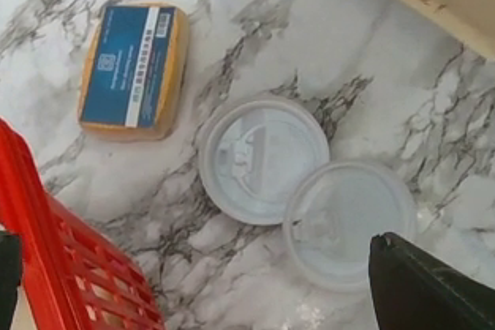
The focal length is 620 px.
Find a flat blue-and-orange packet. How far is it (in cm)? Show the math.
Position in the image: (132, 68)
Opposite edges: (124, 140), (143, 2)
Span in the image = √((143 - 124)² + (140 - 2)²) = 139 px
Actual span ≈ 11.1 cm
Distance from the camera = focal length × actual span / span in the image = 620 × 11.1 / 139 = 49.5 cm
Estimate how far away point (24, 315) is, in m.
0.373
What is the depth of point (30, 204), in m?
0.241
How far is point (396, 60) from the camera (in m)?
0.471
